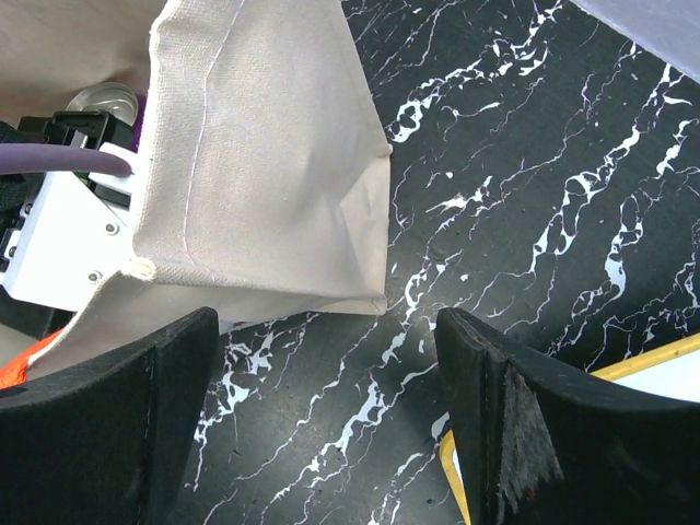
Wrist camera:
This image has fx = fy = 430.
> What is the Euclidean distance between the boxy beige canvas bag near (263,164) and the spot at (228,434)? (in cm) Number only.
28.3
> So how far away from us is the boxy beige canvas bag near (263,164) in this picture? (in cm) Number only.
16.1
> Next: the spot at (489,158) or the spot at (372,117), which is closer to the camera?
spot at (372,117)
